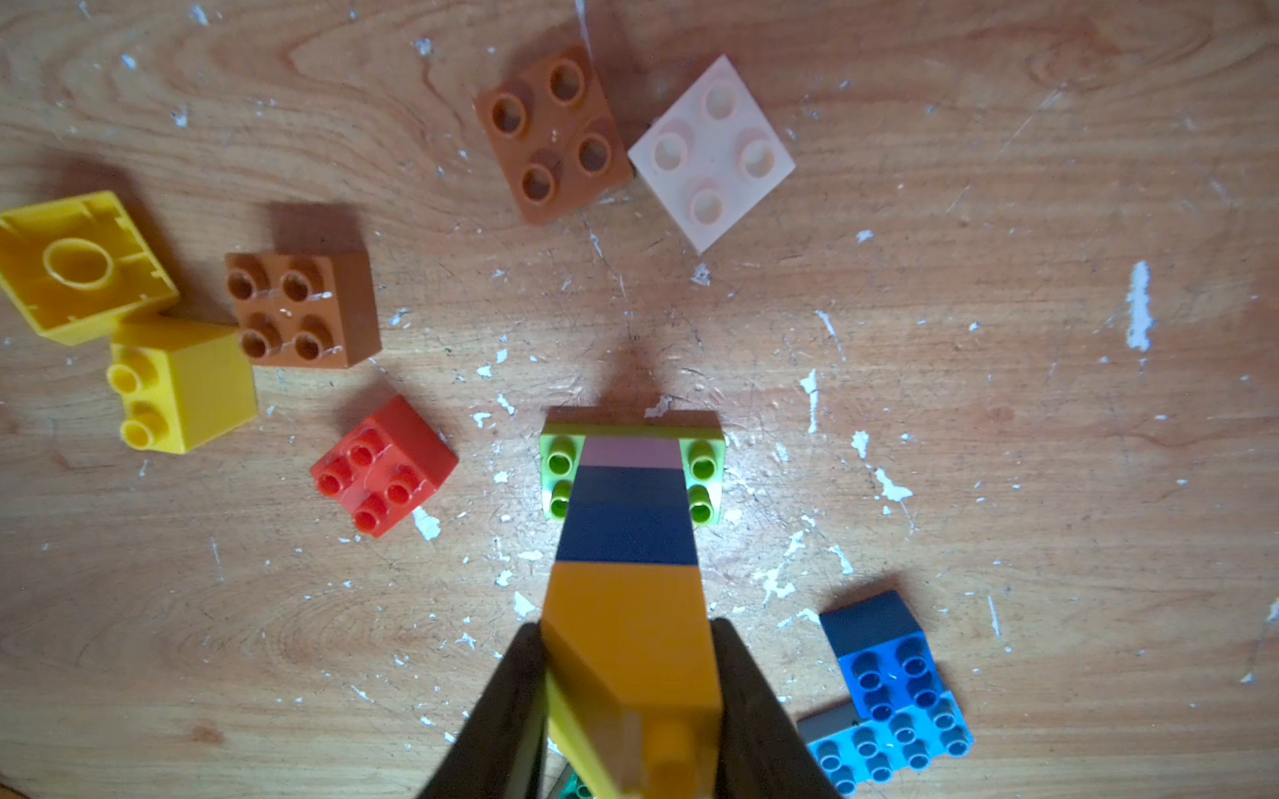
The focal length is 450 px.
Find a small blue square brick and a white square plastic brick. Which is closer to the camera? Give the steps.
Small blue square brick: at (876, 639), depth: about 16.5 cm
White square plastic brick: at (713, 159), depth: about 11.6 cm
Compare the depths: 11.6 < 16.5
Answer: white square plastic brick
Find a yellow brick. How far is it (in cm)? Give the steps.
Position in the image: (180, 373)
Edge pixels: (170, 319), (191, 449)
Size in the image = sqrt((191 - 170)^2 + (449 - 319)^2) = 132 px
Real size: about 4.2 cm
Depth = focal length * real size / size in the image = 450 * 4.2 / 132 = 14.3 cm
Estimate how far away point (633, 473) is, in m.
0.132
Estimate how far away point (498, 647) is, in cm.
19.6
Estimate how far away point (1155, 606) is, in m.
0.175
